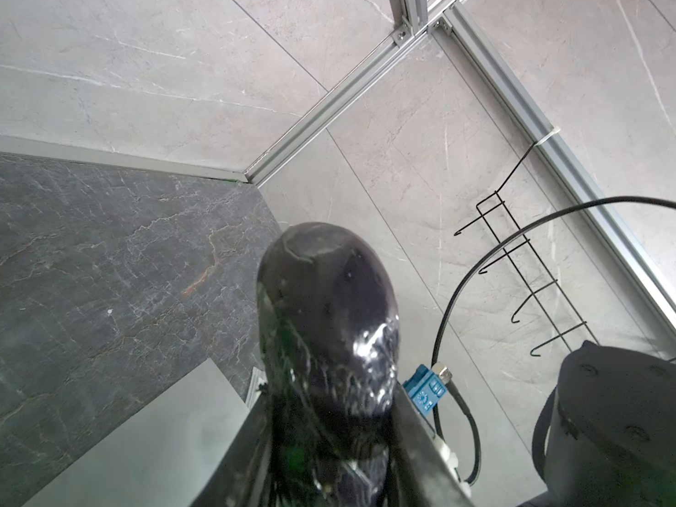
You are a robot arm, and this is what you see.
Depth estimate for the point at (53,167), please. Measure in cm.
~29.6cm
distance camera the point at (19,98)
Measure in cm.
~26.8cm
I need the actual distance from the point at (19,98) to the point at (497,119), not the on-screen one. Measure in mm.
~642mm
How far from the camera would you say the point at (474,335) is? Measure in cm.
~60.3cm
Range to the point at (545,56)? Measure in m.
~0.502m
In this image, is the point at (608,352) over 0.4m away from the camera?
Nope
